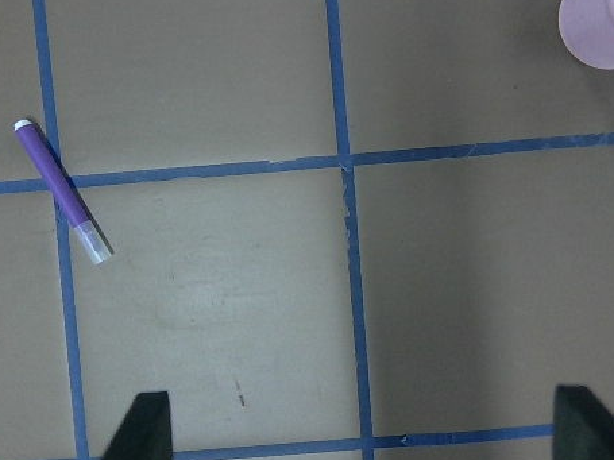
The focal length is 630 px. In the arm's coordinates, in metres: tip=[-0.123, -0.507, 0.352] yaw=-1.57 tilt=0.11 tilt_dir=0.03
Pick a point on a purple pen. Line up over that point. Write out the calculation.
Purple pen: at (29, 134)
Going straight down, the gripper lands at: (330, 245)
Gap right in the image ~ -0.248 m
Gap up in the image ~ 0.097 m
Image right, in the arm's axes = (cos(yaw), sin(yaw)) = (cos(-1.57), sin(-1.57)) = (0.001, -1.000)
Image up, in the arm's axes = (-sin(yaw), cos(yaw)) = (1.000, 0.001)
Move = gap right * image right + gap up * image up = -0.248 * (0.001, -1.000) + 0.097 * (1.000, 0.001) = (0.097, 0.248) m
Target = tip + move = (-0.123, -0.507) + (0.097, 0.248) = (-0.026, -0.259) m
Distance to move = sqrt(0.097**2 + 0.248**2) = 0.266 m
Already lined up (within 0.02 m)? 0.266 >= 0.02, so no
